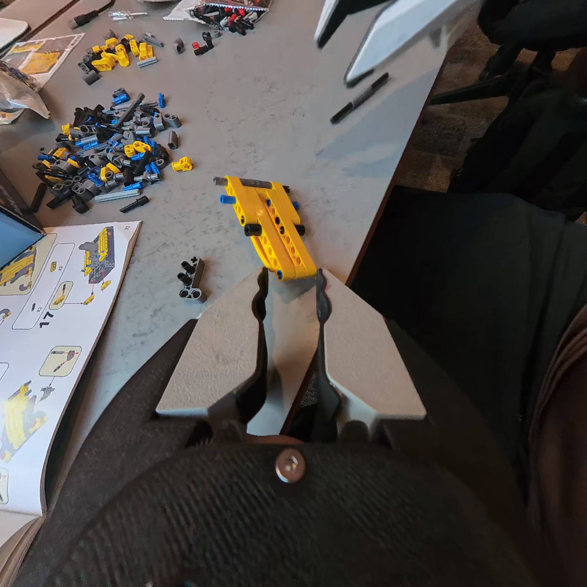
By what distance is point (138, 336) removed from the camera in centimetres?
15.8

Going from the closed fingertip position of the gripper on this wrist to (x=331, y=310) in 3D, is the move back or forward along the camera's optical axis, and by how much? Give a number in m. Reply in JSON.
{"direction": "back", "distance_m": 0.054}

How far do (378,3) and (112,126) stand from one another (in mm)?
239

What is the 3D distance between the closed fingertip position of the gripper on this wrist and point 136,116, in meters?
0.238

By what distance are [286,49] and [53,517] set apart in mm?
367

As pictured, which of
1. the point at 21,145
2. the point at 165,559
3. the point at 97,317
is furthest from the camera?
the point at 21,145

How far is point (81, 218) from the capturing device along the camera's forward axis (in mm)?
207

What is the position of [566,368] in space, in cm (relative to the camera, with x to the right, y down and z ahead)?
(20.1, 5.6, 18.2)

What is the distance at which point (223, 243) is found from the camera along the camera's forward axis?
17.6cm

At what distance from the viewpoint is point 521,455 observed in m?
0.178

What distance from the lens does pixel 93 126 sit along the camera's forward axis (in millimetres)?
237

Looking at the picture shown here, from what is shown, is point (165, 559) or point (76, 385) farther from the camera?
point (76, 385)

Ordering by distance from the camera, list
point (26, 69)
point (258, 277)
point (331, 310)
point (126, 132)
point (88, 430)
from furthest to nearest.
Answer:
point (26, 69), point (126, 132), point (88, 430), point (258, 277), point (331, 310)

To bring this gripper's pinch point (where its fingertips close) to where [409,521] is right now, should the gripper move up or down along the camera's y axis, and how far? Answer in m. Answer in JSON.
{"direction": "down", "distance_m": 0.054}

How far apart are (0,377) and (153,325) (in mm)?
94

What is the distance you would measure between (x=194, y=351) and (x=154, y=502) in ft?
0.136

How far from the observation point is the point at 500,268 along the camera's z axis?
223mm

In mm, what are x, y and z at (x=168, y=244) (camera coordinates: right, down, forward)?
(-93, -37, 183)

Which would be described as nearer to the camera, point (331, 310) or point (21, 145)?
point (331, 310)

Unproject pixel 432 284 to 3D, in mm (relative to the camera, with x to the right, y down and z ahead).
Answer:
(136, -9, 241)

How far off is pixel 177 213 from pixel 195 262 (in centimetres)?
5.7

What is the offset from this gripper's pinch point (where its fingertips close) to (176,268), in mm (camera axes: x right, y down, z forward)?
(-82, -3, 21)

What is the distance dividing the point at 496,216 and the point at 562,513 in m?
0.230

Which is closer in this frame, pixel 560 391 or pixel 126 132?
pixel 560 391

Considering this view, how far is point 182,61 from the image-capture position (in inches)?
11.01

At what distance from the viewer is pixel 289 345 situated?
0.141 m

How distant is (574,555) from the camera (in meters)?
0.136
